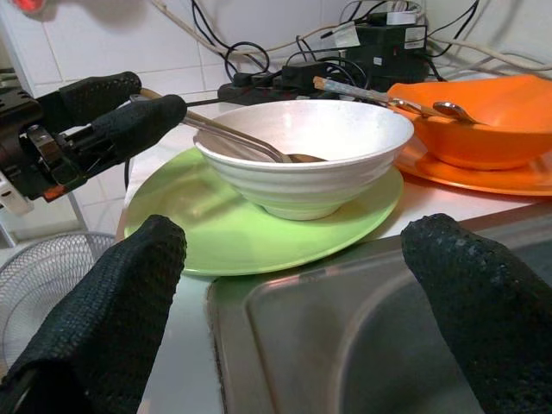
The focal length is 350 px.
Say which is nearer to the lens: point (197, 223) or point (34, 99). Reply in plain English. Of point (197, 223) and point (34, 99), the one in front from the camera's view is point (34, 99).
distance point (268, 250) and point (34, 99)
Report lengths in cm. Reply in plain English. Point (34, 99) lies at a distance from point (268, 250) of about 16.1 cm.
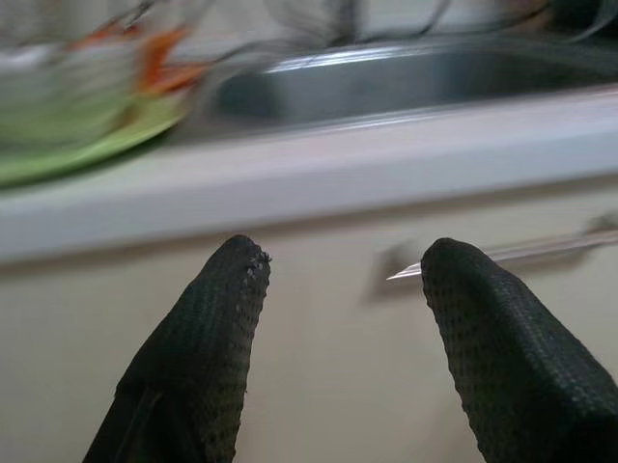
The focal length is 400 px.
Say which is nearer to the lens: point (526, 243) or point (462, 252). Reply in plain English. Of point (526, 243) and point (462, 252), the one in front from the camera's view is point (462, 252).
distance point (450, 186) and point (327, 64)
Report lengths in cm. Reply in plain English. Point (327, 64) lies at a distance from point (450, 186) of about 46.7 cm.
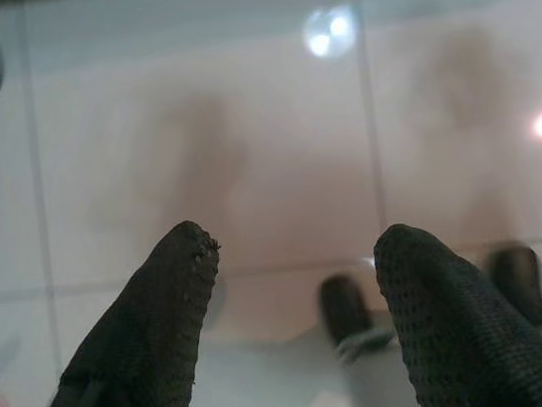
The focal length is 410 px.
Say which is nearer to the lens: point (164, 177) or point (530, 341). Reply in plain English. Of point (164, 177) and point (530, 341), the one in front from the camera's view is point (530, 341).
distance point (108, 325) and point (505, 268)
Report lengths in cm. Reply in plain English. Point (505, 268) lies at a distance from point (108, 325) of about 66.7 cm.
